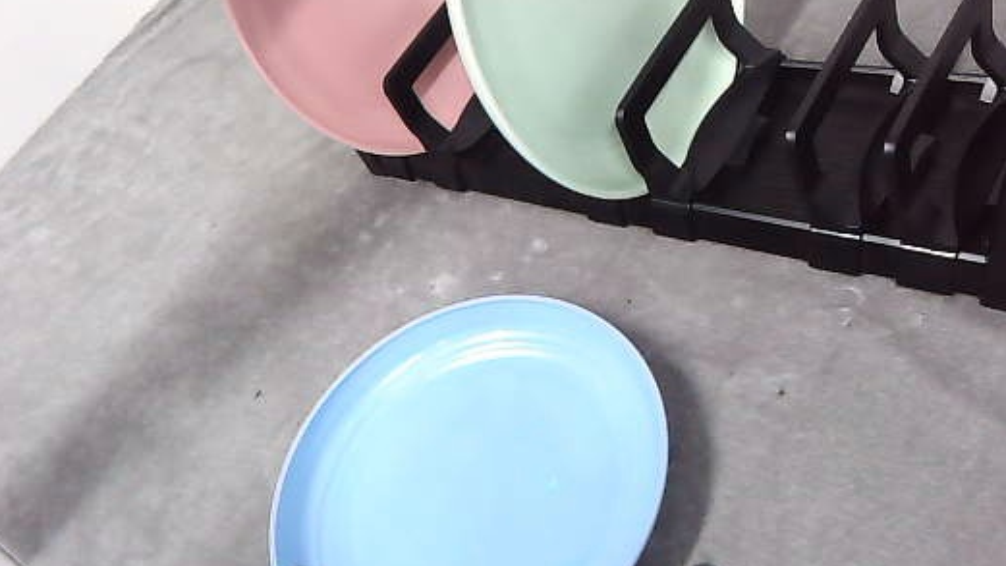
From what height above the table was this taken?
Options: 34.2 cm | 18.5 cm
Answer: 34.2 cm
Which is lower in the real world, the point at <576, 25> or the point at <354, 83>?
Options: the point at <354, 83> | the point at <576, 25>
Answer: the point at <354, 83>
